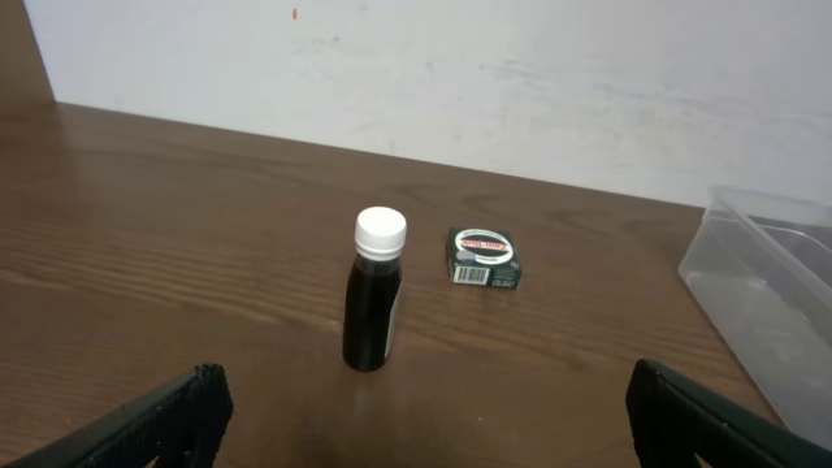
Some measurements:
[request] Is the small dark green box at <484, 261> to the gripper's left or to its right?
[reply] I'd say right.
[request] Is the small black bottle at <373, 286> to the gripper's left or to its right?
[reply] I'd say left.
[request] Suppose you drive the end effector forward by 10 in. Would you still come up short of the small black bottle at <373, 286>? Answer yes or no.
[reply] no
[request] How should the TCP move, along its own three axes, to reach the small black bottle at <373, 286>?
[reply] In the tool frame, the offset from the fingertips to the small black bottle at <373, 286> is 27 mm to the left, 70 mm down and 147 mm forward.
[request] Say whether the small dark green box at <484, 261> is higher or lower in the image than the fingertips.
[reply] The small dark green box at <484, 261> is higher in the image.
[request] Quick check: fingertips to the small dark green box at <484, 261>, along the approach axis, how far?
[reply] About 260 mm along the axis.
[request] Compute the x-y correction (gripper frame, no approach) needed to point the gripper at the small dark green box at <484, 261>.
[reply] Shift 59 mm to the right and 116 mm down.
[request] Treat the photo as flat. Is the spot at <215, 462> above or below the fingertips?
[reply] In the photo, the spot at <215, 462> is below the fingertips.
